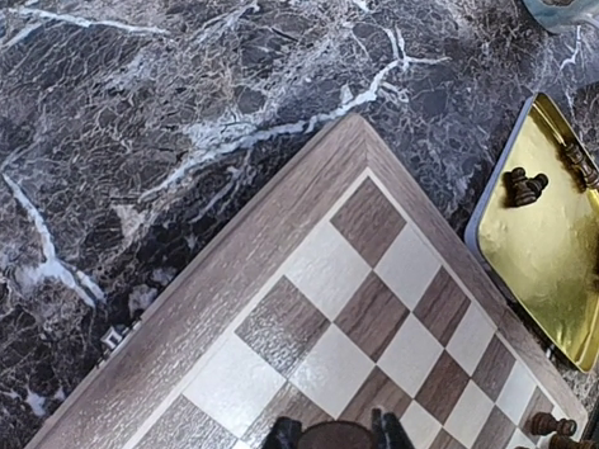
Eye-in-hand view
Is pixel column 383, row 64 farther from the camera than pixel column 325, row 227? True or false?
True.
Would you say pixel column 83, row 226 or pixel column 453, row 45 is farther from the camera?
Pixel column 453, row 45.
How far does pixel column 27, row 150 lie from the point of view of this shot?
16.6 cm.
